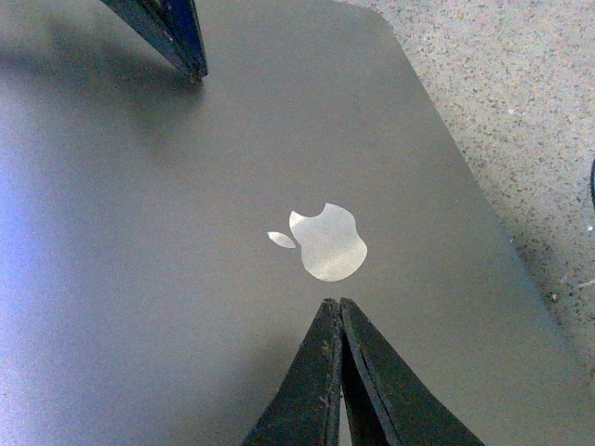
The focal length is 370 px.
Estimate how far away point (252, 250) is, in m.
0.151
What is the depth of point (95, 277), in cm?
11.9
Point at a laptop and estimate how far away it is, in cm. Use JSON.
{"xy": [180, 216], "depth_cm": 14.4}
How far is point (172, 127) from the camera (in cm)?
16.5
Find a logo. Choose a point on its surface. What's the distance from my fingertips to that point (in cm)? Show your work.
Where the fingertips would meet: at (327, 310), depth ≈ 10.0 cm
Logo: at (333, 248), depth ≈ 16.8 cm
Forward = object depth − fingertip depth = 16.8 − 10.0 = 6.8 cm
Right of the fingertips ≈ 0.8 cm
Down from the fingertips ≈ -1.3 cm
Total distance = √(forward² + right² + down²) = √(6.8² + 0.8² + (-1.3)²) = 7.0 cm
